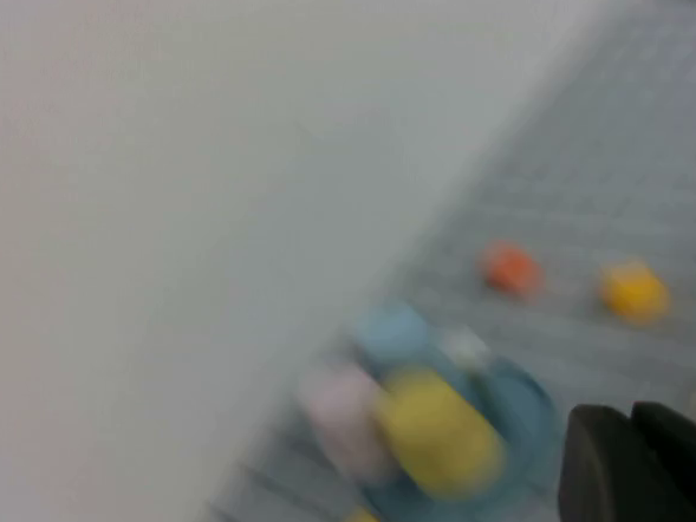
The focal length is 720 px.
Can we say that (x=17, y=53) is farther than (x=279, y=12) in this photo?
No

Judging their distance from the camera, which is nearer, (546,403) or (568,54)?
(546,403)

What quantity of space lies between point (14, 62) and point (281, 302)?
33.3 cm

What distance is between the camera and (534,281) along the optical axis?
0.77 metres

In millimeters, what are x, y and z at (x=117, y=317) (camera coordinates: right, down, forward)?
(-202, 49, 632)

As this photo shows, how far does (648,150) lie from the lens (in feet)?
2.79

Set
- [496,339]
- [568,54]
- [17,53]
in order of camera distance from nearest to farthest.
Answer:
[17,53]
[496,339]
[568,54]

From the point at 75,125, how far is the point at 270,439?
38.9 centimetres

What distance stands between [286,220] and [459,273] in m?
0.24

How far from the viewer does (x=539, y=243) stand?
81.6cm

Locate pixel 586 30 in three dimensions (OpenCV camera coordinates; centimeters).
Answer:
(33.2, -32.2, 101.7)

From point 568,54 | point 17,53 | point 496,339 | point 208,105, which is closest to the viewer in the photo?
point 17,53

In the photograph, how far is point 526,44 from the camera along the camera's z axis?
0.92m

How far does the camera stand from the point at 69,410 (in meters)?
0.63

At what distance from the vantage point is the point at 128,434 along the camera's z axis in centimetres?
67.4

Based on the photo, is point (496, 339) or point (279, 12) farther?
point (496, 339)

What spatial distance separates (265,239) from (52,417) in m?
0.25

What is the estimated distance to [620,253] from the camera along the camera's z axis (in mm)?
752

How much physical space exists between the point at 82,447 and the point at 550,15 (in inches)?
29.71

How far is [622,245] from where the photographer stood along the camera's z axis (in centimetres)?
75.9

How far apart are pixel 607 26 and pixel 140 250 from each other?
79.0cm

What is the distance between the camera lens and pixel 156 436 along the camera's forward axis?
68.6cm

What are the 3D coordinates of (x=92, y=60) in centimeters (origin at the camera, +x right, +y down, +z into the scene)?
(-19.0, -14.9, 54.2)
